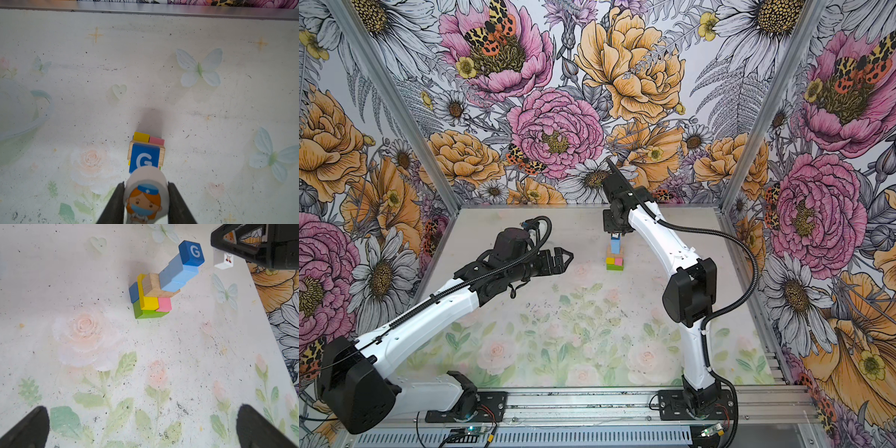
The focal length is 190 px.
I need to line up with the dark blue cube at (191, 253). How far sideways?

Just about 6.9 centimeters right.

Depth of the dark blue cube at (191, 253) from the viewer?

It's about 26.9 centimeters away.

Is the yellow brick at (148, 302) positioned to the left or right of the gripper in this frame?

That's right.

How far do the arm's fingertips sit from the tan brick at (153, 286)?

About 23.8 centimeters straight-line.

The dark blue cube at (191, 253) - up or down from the gripper's centerline in the wrist image?

The gripper should go up.

How far ahead, along the approach direction, is the yellow brick at (148, 302) from the gripper fingers?

Roughly 24.5 centimeters ahead of the tips.

